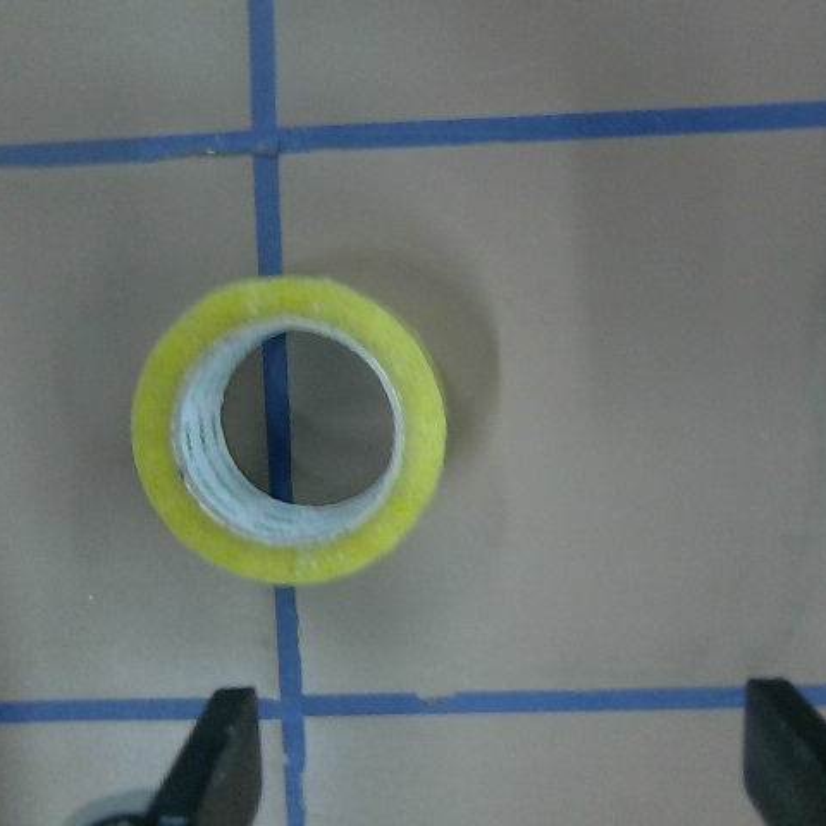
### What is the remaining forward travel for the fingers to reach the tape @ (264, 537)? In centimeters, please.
12.7 cm

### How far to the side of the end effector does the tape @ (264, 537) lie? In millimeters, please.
75 mm left

